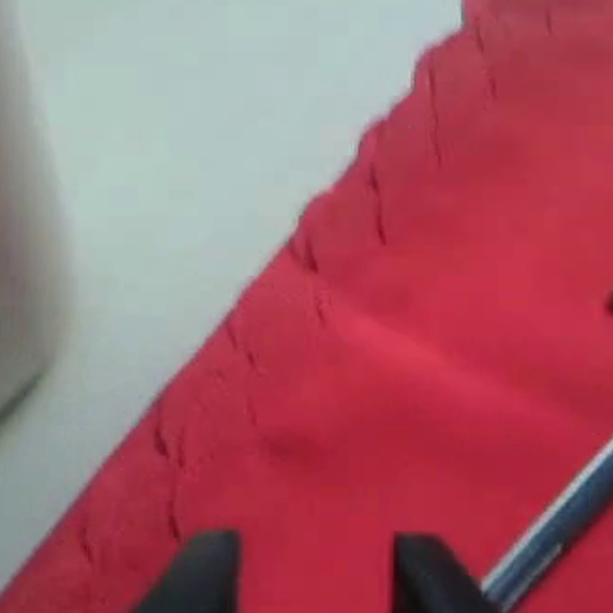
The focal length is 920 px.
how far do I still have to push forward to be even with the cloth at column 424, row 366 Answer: about 0.150 m
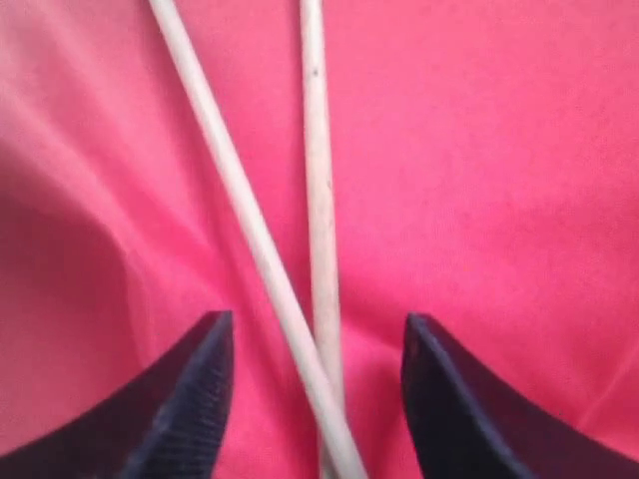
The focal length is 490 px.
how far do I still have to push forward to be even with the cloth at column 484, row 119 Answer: about 0.032 m
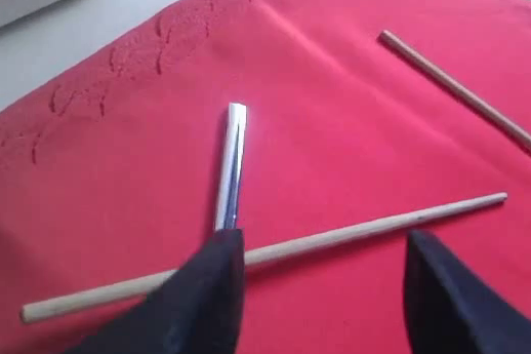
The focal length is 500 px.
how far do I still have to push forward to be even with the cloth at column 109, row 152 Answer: about 0.111 m
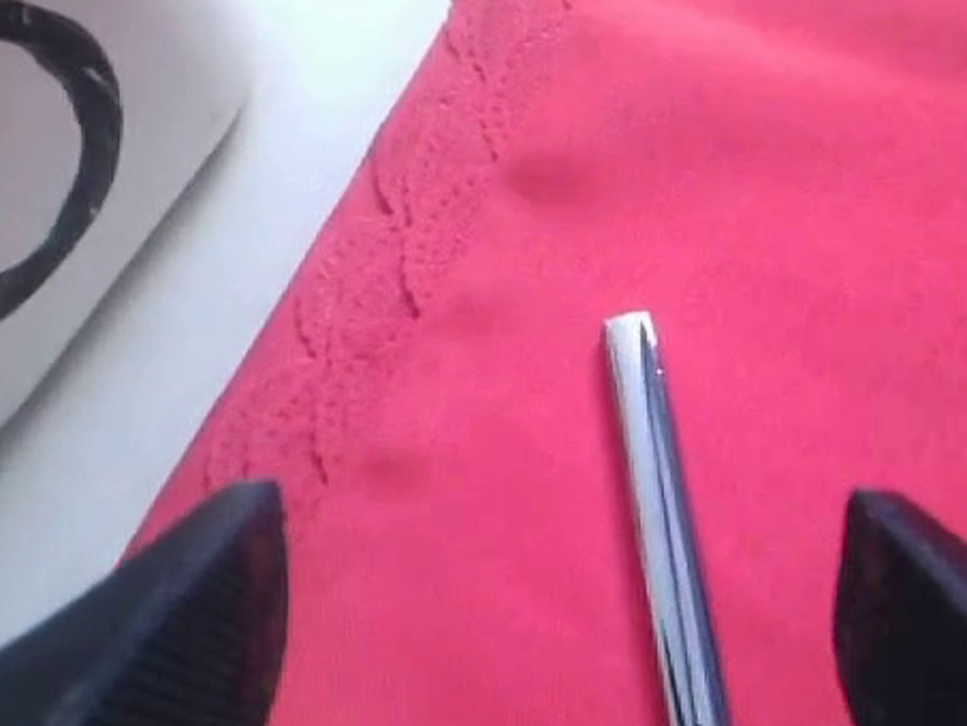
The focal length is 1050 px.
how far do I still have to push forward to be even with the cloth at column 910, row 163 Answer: about 0.100 m
